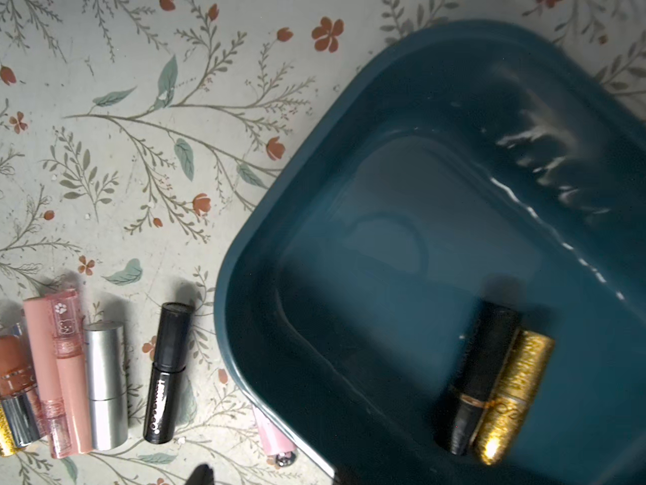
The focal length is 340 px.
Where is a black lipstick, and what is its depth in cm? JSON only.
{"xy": [168, 373], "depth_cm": 20.6}
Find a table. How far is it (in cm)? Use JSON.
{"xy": [123, 153], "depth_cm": 20.8}
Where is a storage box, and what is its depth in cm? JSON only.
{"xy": [384, 126], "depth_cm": 17.6}
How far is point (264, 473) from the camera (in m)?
0.23
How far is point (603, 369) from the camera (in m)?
0.18
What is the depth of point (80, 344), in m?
0.22
